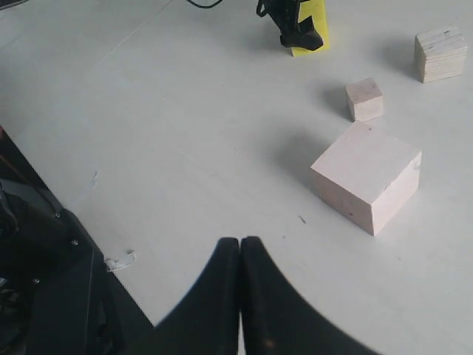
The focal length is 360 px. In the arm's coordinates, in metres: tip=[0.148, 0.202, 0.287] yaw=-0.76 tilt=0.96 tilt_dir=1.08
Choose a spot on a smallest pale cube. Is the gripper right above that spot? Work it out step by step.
Smallest pale cube: pixel (363, 94)
Where the gripper would land: (340, 350)
Offset right in the image ~ 0.076 m
Offset up in the image ~ 0.301 m
Image right, in the arm's axes = (cos(yaw), sin(yaw)) = (cos(-0.76), sin(-0.76)) = (0.725, -0.689)
Image up, in the arm's axes = (-sin(yaw), cos(yaw)) = (0.689, 0.725)
Move = offset right * image right + offset up * image up = 0.076 * (0.725, -0.689) + 0.301 * (0.689, 0.725) = (0.262, 0.166) m
New position = tip + move = (0.148, 0.202) + (0.262, 0.166) = (0.410, 0.368) m
Length of the move = sqrt(0.262**2 + 0.166**2) = 0.310 m
Lined up (within 0.02 m)? 0.310 >= 0.02, so no
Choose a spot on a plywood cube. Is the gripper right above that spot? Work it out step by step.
Plywood cube: pixel (366, 173)
Where the gripper would land: (340, 350)
Offset right in the image ~ 0.056 m
Offset up in the image ~ 0.156 m
Image right, in the arm's axes = (cos(yaw), sin(yaw)) = (cos(-0.76), sin(-0.76)) = (0.725, -0.689)
Image up, in the arm's axes = (-sin(yaw), cos(yaw)) = (0.689, 0.725)
Move = offset right * image right + offset up * image up = 0.056 * (0.725, -0.689) + 0.156 * (0.689, 0.725) = (0.148, 0.075) m
New position = tip + move = (0.148, 0.202) + (0.148, 0.075) = (0.296, 0.277) m
Length of the move = sqrt(0.148**2 + 0.075**2) = 0.166 m
Lined up (within 0.02 m)? 0.166 >= 0.02, so no
